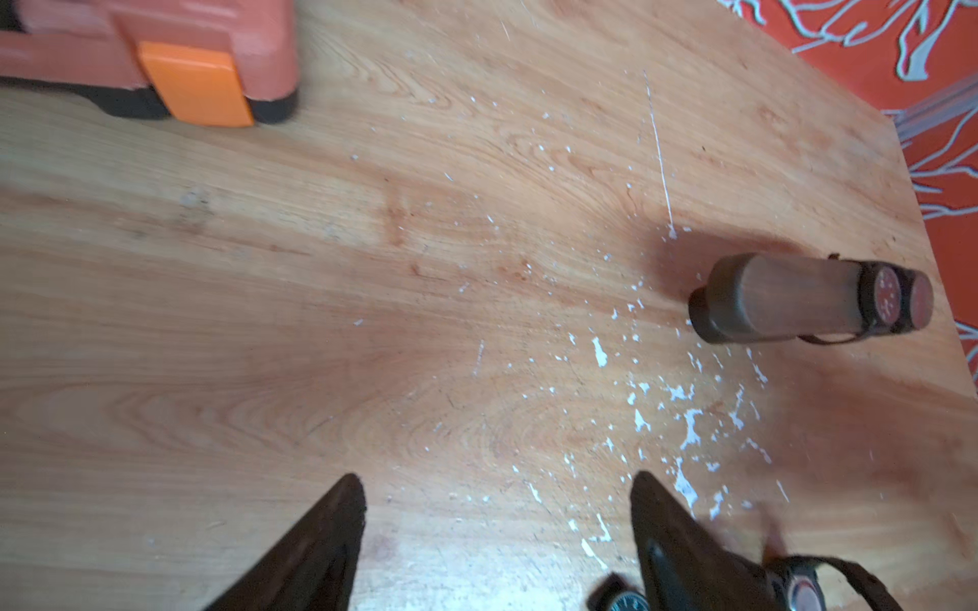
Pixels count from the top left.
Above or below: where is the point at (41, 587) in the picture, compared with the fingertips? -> below
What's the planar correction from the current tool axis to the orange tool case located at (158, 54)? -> 13.1 cm left, 10.6 cm up
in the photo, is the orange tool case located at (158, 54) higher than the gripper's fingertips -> yes
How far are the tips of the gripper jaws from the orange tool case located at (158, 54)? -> 19.4 cm
